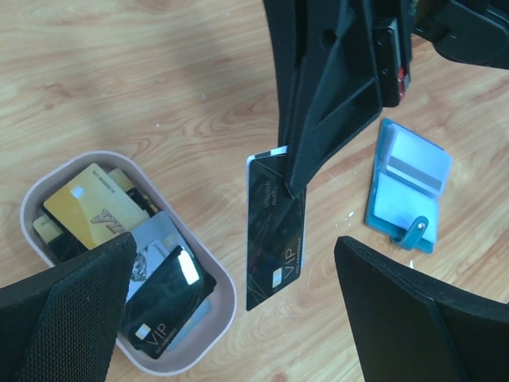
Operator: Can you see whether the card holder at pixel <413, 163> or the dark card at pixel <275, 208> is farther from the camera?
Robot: the card holder
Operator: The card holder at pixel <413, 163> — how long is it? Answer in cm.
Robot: 14.9 centimetres
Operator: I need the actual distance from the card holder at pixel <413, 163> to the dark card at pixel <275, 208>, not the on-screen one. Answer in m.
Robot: 0.328 metres
